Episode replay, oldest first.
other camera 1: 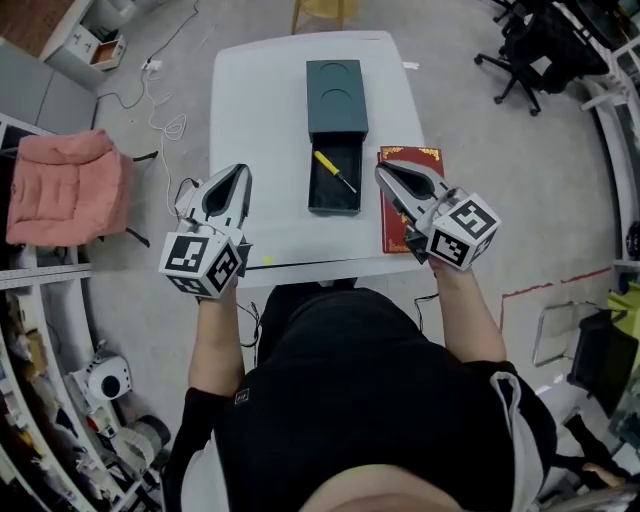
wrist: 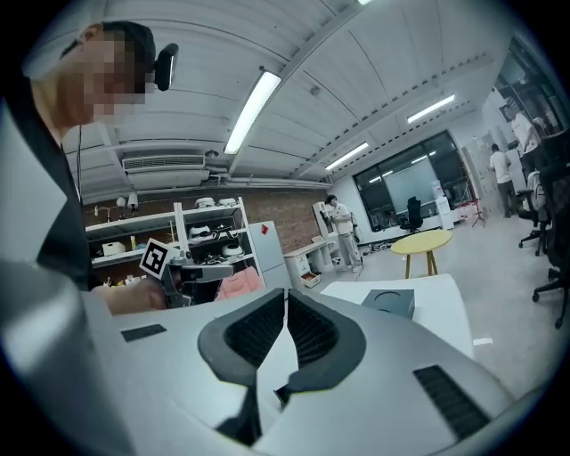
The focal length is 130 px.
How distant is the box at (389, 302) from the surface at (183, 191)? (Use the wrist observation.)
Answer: approx. 3.31 meters
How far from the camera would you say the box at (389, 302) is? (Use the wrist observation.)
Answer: approx. 0.31 meters
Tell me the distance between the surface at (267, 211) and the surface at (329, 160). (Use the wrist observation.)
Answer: approx. 2.44 meters
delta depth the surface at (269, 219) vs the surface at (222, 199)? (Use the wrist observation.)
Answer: approx. 1.24 meters
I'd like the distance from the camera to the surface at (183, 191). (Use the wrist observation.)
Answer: approx. 2.38 meters
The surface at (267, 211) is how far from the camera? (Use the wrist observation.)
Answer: approx. 3.42 meters
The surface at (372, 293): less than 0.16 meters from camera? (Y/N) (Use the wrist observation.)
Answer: N
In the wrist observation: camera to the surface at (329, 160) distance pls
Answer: approx. 3.76 meters
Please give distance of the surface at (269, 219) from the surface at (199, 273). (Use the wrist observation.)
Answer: approx. 3.18 meters
